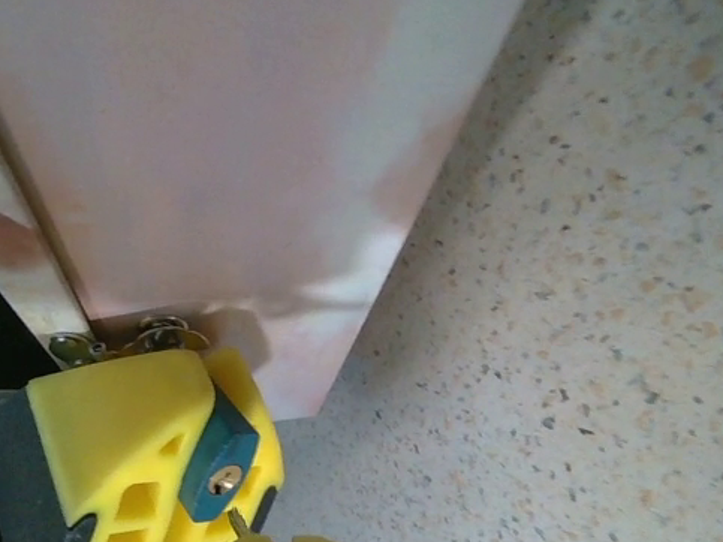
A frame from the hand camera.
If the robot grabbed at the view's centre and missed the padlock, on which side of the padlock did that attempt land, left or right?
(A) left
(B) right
B
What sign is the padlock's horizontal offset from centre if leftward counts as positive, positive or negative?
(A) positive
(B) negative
A
